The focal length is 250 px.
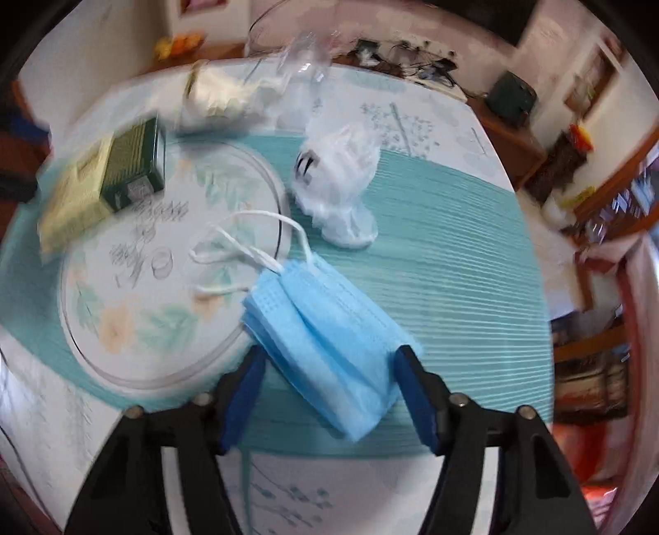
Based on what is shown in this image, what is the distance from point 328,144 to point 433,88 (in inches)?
46.85

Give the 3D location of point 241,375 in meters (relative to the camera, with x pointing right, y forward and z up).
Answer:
(-0.035, 0.089, -0.036)

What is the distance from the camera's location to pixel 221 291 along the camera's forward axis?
0.133 meters

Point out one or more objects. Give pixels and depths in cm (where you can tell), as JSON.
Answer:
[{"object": "folded blue face mask", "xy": [330, 346], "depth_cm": 10.6}, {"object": "carton", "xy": [103, 185]}]

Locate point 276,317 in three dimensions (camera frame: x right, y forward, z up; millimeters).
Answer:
(-23, 105, -15)

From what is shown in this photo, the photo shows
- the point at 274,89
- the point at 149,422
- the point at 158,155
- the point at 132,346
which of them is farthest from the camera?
the point at 274,89

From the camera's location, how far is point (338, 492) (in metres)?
0.101

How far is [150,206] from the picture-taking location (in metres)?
0.147

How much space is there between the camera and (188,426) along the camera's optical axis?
0.061 meters

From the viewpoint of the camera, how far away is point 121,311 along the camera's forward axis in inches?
4.68

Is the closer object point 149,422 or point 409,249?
point 149,422

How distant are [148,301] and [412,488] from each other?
194mm

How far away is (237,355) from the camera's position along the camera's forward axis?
0.123 meters

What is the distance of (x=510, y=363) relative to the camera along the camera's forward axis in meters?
0.139

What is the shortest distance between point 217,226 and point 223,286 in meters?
0.042

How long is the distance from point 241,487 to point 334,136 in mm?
195

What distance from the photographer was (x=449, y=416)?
0.228 feet

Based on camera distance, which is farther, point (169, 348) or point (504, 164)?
point (504, 164)
